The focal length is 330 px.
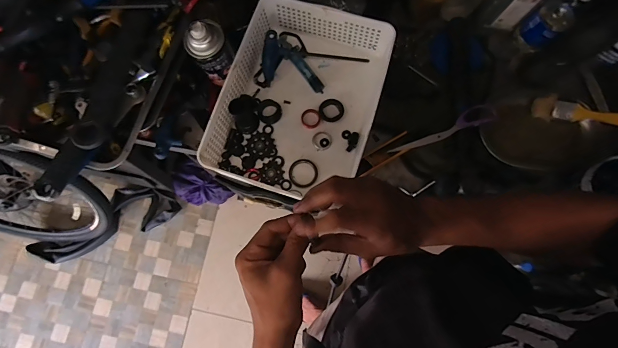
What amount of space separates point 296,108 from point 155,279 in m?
1.150

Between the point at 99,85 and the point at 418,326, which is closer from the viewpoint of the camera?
the point at 418,326

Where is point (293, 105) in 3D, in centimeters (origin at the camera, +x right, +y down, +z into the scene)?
(-3.0, -12.7, 60.8)

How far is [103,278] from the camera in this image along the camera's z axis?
138.8 cm

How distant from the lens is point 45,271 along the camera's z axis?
1.385m

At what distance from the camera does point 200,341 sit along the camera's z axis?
135.6cm

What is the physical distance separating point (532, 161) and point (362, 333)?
448mm

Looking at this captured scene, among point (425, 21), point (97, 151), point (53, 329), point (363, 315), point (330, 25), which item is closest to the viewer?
point (363, 315)

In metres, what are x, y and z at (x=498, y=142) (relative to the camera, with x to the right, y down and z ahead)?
(0.349, -0.058, 0.617)

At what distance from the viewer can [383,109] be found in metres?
0.635

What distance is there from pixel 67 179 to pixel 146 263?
1.035m

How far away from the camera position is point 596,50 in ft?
1.727

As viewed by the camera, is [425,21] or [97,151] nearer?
[97,151]

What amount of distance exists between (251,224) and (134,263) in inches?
20.45

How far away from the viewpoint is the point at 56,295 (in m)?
1.370

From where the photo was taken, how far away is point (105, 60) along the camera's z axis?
0.537 metres

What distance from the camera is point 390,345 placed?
34.4 centimetres

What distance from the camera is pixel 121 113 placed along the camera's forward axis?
52.5 centimetres

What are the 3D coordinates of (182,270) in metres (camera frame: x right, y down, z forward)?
(-0.537, 0.408, 1.400)

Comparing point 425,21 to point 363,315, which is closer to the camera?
point 363,315

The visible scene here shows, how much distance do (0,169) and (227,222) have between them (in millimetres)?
808

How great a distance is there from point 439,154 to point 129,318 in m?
1.388

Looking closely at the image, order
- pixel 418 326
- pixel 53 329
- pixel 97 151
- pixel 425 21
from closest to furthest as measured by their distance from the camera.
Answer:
1. pixel 418 326
2. pixel 97 151
3. pixel 425 21
4. pixel 53 329
